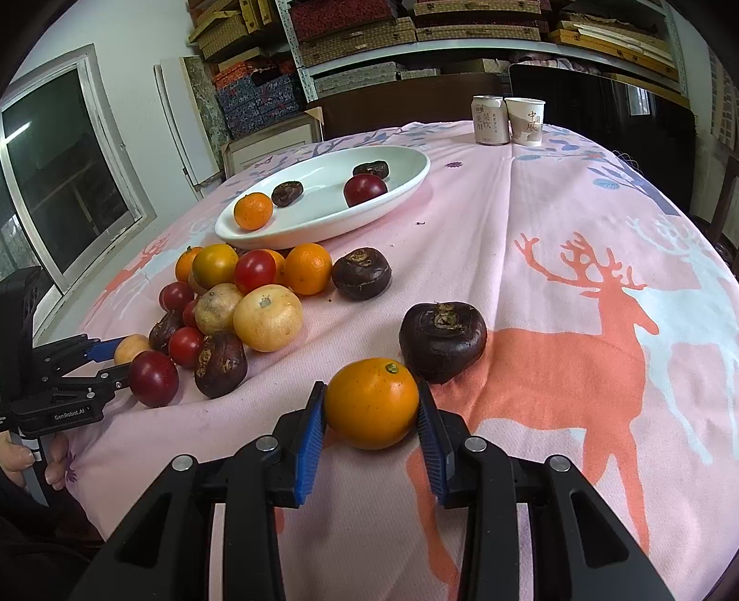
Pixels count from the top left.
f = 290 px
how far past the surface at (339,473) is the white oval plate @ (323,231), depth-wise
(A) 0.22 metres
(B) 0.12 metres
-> (B) 0.12 metres
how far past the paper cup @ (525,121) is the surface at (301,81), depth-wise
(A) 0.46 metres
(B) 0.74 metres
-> (B) 0.74 metres
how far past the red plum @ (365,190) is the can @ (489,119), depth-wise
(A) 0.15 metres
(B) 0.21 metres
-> (A) 0.15 metres
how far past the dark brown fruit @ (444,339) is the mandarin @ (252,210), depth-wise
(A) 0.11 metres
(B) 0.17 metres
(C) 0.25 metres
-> (B) 0.17 metres
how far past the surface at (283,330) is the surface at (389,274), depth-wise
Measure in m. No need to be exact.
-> 0.03 metres.
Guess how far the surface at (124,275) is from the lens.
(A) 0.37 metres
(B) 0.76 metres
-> (A) 0.37 metres
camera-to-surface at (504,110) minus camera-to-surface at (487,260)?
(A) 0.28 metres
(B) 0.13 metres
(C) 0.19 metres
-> (C) 0.19 metres
